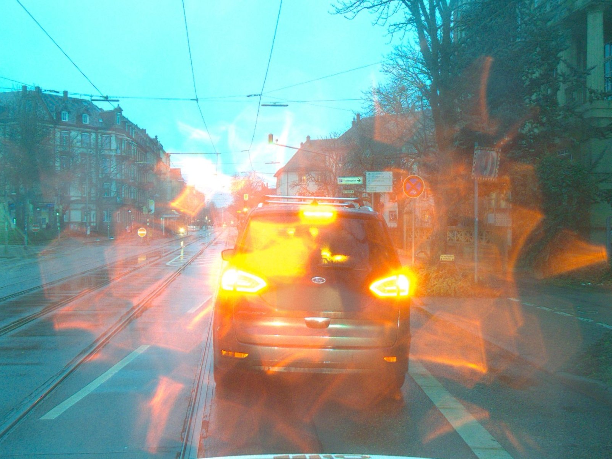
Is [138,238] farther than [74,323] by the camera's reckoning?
Yes

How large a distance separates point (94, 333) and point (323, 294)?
4821 millimetres

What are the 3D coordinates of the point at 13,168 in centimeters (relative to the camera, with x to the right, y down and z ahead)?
(-2616, -518, 5455)

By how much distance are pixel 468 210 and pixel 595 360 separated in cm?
1977

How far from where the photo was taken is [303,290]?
204 inches

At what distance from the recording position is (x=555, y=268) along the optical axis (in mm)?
16856

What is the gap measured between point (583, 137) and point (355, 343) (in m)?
20.3

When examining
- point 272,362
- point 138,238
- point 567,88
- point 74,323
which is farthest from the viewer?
point 138,238

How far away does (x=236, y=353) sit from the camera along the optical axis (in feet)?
17.2

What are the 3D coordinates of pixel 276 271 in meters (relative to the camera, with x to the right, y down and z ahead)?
(-0.24, 0.33, 5.13)

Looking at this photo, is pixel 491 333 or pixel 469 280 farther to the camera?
pixel 469 280

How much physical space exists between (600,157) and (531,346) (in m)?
14.2

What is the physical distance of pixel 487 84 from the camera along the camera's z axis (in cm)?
2080

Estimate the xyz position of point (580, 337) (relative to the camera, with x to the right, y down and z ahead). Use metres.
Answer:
(3.86, 1.45, 8.80)

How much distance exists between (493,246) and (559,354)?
13.1m

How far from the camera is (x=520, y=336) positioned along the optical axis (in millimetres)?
9257

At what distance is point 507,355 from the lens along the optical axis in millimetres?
8075

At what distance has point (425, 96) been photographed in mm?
16614

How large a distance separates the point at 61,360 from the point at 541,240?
44.2 ft

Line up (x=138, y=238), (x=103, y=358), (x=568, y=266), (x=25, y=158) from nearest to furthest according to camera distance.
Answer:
1. (x=103, y=358)
2. (x=568, y=266)
3. (x=138, y=238)
4. (x=25, y=158)

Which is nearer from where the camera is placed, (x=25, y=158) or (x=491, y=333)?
(x=491, y=333)

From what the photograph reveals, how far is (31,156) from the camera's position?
54.8 metres

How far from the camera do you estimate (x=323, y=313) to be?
5.17m
